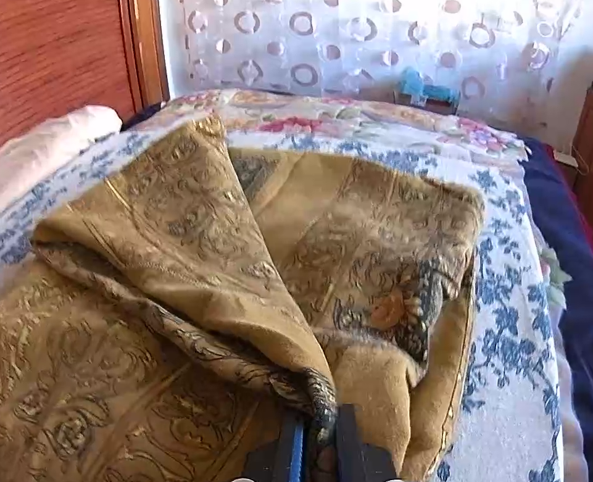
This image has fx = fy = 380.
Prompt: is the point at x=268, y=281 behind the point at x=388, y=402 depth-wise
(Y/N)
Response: Y

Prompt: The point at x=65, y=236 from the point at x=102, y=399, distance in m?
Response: around 0.134 meters

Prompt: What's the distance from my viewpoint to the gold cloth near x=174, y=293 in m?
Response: around 0.162 meters

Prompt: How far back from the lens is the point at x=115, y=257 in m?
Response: around 0.193 meters

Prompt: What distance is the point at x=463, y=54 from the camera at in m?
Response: around 1.660 meters

